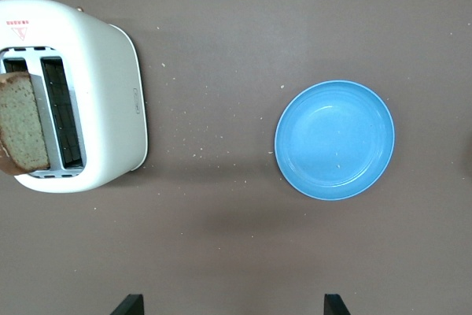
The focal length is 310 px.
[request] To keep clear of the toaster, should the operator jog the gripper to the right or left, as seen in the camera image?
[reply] right
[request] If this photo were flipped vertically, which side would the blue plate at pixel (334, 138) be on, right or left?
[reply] right
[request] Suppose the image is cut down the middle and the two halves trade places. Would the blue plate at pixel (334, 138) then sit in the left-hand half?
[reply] yes
